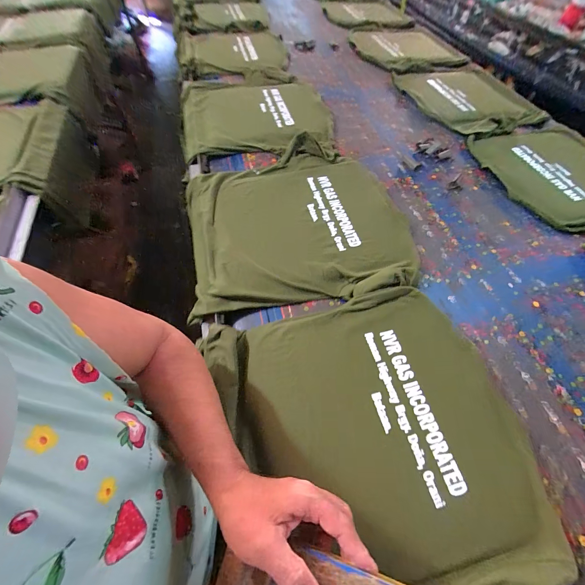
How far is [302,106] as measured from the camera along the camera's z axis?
3.117 feet

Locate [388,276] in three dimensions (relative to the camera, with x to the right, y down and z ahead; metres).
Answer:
(0.206, -0.034, 0.596)

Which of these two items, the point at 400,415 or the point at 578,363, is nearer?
the point at 400,415

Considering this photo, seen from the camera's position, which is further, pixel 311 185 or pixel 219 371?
pixel 311 185

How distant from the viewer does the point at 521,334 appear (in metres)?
0.576

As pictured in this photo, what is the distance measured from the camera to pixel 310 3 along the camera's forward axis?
166.1 cm

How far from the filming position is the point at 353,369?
0.511 m

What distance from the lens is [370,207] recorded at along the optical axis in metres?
0.722

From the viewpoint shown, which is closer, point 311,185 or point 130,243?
point 311,185

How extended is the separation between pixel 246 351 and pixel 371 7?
7.444 ft

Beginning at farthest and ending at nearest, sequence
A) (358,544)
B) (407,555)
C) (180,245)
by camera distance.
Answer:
1. (180,245)
2. (407,555)
3. (358,544)

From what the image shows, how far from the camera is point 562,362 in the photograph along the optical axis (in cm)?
54.8

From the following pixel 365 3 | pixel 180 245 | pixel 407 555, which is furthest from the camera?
pixel 365 3

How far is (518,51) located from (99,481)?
7.945 ft

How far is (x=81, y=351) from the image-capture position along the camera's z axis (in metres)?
0.259

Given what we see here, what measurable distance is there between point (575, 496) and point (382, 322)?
38.7 centimetres

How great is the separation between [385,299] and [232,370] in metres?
0.337

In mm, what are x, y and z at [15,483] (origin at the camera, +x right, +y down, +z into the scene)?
(-177, 122, 176)

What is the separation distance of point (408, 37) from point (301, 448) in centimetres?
212.3

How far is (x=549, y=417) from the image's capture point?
0.492 meters

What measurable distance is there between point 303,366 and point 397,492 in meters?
0.235

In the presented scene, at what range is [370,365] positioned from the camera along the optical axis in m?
0.512

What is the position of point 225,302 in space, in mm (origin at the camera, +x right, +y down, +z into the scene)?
(-140, 21, 576)
